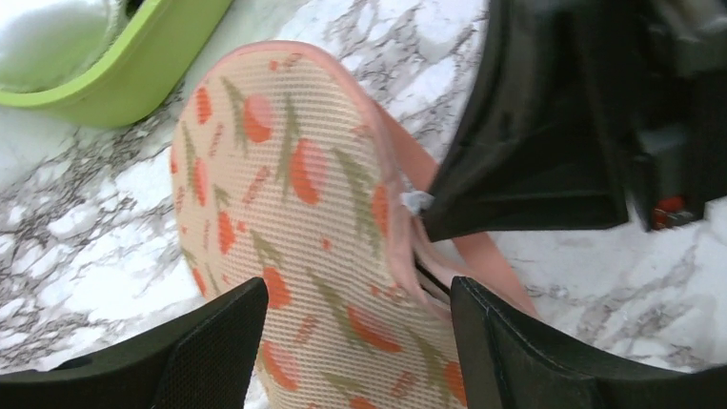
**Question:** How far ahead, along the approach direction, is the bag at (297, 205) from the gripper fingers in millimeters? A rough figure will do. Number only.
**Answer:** 49

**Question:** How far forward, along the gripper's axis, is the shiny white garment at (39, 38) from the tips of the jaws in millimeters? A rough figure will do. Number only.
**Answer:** 201

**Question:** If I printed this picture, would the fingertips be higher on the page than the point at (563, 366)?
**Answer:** yes

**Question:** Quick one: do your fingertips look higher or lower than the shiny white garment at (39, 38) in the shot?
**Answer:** lower

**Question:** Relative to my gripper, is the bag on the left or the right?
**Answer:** left

